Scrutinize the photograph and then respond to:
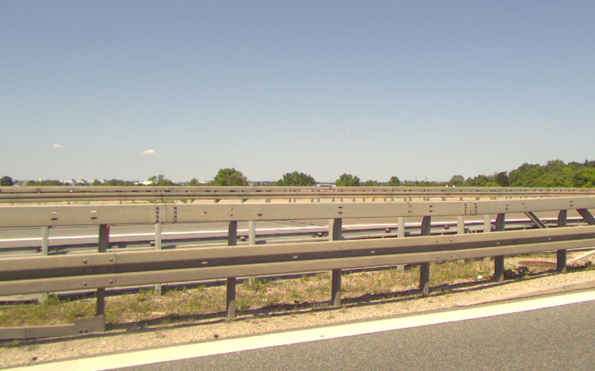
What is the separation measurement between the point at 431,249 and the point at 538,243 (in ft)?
6.06

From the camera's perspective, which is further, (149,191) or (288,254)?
(149,191)

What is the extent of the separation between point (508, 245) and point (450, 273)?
134 cm

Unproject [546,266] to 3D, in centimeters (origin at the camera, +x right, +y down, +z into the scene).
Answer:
(398, 124, 832)

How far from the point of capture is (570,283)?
22.7 ft

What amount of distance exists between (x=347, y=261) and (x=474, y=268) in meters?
3.38

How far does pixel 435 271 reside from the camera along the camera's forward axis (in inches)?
317

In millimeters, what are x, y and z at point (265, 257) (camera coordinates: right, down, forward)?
(-325, 723, 5556)

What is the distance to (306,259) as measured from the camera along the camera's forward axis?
570 centimetres

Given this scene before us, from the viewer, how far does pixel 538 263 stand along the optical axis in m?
8.58

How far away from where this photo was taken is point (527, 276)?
7.28 meters

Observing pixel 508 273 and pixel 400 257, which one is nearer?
pixel 400 257

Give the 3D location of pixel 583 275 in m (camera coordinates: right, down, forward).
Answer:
(3.86, 1.16, 7.04)

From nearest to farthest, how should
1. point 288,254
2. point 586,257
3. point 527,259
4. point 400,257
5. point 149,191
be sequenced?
point 288,254, point 400,257, point 586,257, point 527,259, point 149,191

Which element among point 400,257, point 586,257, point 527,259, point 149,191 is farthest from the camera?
point 149,191

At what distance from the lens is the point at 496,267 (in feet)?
24.4

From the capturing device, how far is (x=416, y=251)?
6.35 metres

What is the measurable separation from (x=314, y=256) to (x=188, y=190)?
18.3 m

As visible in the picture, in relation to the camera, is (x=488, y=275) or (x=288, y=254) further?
(x=488, y=275)

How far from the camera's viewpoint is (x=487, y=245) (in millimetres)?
6839

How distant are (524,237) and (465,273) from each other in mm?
1140

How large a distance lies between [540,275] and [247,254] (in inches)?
170

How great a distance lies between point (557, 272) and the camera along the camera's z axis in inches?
290
